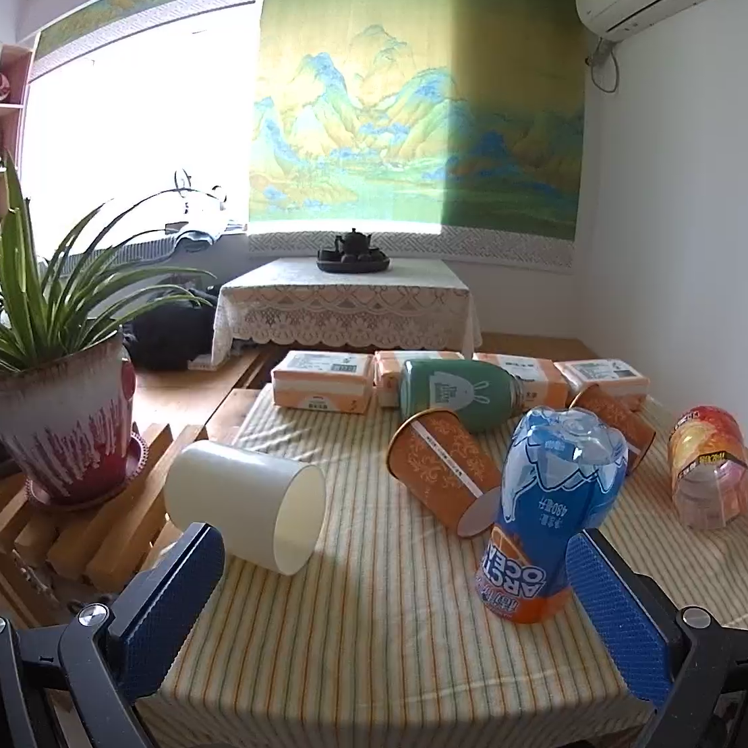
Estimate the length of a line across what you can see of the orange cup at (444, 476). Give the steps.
Physical size ≈ 5.9 cm
Endpoints: (421, 500), (477, 444)
Apparent size = √((477 − 421)² + (500 − 444)²) = 79 px
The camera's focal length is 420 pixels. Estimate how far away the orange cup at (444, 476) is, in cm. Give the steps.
Depth = focal length × physical size / apparent size = 420 × 5.9 / 79 = 31.4 cm
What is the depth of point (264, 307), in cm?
111.1
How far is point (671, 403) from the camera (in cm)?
118.0
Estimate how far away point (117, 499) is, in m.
0.327
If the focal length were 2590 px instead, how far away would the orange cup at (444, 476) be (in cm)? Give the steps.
Depth = focal length × physical size / apparent size = 2590 × 5.9 / 79 = 193.4 cm
